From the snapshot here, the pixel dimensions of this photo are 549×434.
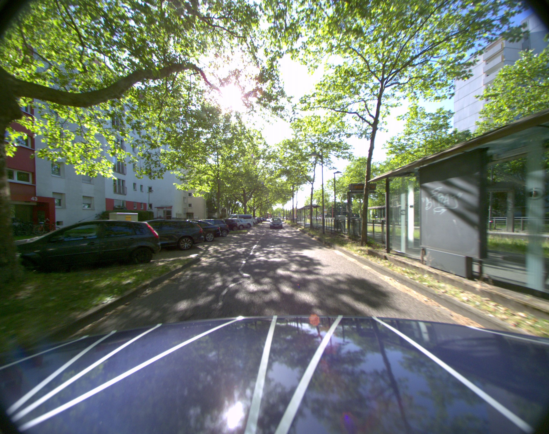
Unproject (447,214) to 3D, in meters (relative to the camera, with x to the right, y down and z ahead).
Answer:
(3.36, -0.08, 3.77)

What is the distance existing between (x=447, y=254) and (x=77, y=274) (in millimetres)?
9430

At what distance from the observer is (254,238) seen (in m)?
15.9

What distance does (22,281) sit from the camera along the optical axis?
12.8 feet

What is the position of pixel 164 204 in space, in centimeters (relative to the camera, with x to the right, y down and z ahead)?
(-1805, -233, 3145)

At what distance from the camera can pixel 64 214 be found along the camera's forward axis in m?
17.6

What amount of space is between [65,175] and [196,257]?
19462 mm

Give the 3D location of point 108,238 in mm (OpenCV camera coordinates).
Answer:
(-4981, 570, 5755)

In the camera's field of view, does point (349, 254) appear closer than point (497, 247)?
Yes

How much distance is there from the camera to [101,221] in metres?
18.7

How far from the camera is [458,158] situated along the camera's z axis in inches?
136

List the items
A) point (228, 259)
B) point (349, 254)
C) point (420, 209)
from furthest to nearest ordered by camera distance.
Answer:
point (228, 259) → point (349, 254) → point (420, 209)

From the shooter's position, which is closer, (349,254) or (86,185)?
(349,254)

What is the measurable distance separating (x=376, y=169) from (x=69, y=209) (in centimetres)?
3881

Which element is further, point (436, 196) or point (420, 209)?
point (420, 209)

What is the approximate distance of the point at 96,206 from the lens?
69.3 ft

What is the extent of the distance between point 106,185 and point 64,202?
18.6 ft

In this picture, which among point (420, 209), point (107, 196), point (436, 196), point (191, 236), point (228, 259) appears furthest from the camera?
point (107, 196)

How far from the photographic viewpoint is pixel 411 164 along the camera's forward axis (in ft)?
75.5

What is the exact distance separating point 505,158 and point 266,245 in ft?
31.0

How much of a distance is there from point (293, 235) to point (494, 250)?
37.2 feet

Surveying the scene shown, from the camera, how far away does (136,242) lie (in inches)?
243

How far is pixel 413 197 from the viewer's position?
5.80 meters
